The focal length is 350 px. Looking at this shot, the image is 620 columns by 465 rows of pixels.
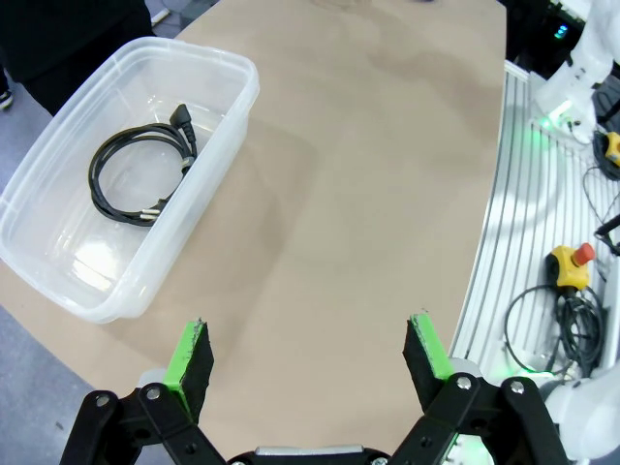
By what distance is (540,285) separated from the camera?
0.589m

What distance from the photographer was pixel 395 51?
575mm

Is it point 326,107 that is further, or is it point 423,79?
point 423,79

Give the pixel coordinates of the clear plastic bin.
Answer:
(228, 127)

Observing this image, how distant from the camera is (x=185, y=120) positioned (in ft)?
1.346

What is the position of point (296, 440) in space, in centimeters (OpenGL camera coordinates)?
(-1.3, -21.8, -33.7)

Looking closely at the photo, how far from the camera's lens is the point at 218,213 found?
1.391 ft

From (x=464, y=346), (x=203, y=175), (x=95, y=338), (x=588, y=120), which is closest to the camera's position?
(x=203, y=175)

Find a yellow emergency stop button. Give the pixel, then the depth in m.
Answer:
[571, 264], 0.547 m

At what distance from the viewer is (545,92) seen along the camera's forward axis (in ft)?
2.430

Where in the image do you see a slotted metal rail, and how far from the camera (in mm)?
(504, 243), 619 mm

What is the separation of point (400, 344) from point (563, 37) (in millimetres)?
2933

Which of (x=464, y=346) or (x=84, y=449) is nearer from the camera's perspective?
(x=84, y=449)

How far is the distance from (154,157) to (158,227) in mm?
193

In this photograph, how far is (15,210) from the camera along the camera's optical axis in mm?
299

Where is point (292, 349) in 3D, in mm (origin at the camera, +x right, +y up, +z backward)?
(-18, -122, -374)

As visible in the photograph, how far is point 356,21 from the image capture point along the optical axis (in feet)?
1.968

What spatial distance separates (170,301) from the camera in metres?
0.378

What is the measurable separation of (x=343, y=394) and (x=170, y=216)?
0.258 meters

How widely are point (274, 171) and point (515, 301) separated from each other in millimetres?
496
